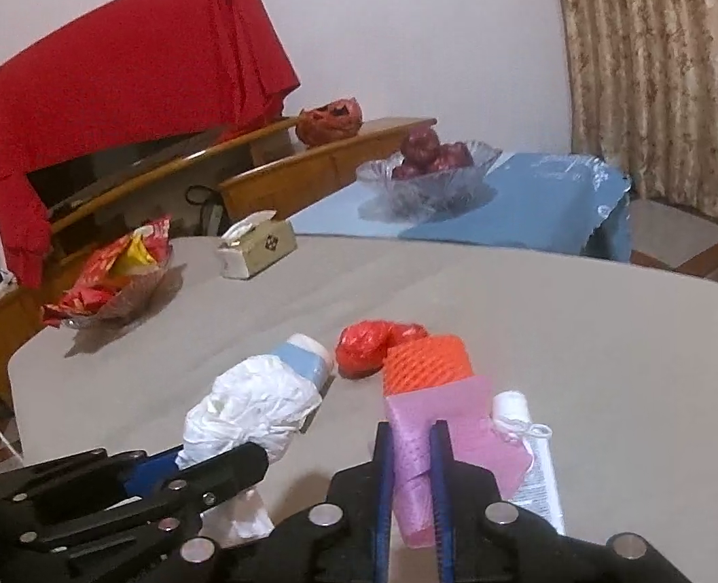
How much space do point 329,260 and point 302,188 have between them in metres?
0.835

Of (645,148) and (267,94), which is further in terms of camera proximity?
(645,148)

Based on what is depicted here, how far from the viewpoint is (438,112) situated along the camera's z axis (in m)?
1.901

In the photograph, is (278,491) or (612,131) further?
(612,131)

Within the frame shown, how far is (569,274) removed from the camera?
43.9cm

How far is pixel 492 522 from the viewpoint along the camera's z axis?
71 mm

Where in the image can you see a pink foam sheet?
(457,427)

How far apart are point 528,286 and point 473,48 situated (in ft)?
6.226

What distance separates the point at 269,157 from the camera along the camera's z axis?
4.632ft

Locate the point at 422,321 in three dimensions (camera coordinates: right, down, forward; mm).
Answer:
(67, 31, 434)

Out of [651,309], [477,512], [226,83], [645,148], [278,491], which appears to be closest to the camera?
[477,512]

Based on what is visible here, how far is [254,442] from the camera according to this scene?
16.7 centimetres

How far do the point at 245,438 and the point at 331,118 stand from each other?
1429 mm

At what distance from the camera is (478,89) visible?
1.920m

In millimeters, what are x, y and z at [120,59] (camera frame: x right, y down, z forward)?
(-828, -794, 1084)

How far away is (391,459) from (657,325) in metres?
0.351

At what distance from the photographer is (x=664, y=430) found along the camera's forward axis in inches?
8.99

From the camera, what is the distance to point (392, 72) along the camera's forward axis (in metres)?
1.746
